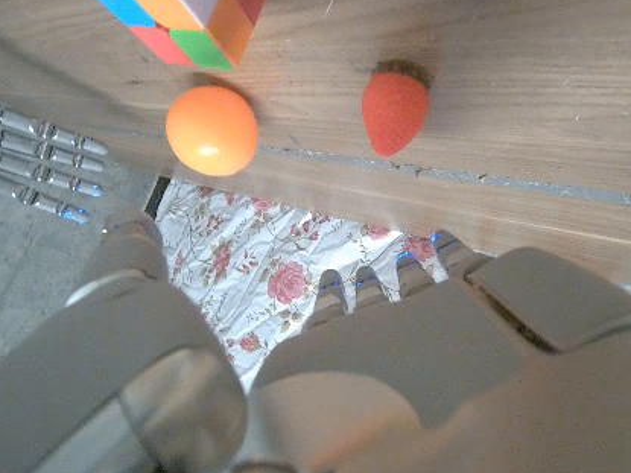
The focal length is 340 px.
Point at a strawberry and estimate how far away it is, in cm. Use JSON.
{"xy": [394, 110], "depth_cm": 19.4}
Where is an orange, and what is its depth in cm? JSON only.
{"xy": [213, 128], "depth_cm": 27.7}
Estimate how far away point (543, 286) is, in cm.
7.1
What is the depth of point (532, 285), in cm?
7.2
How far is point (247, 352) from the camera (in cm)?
66.3
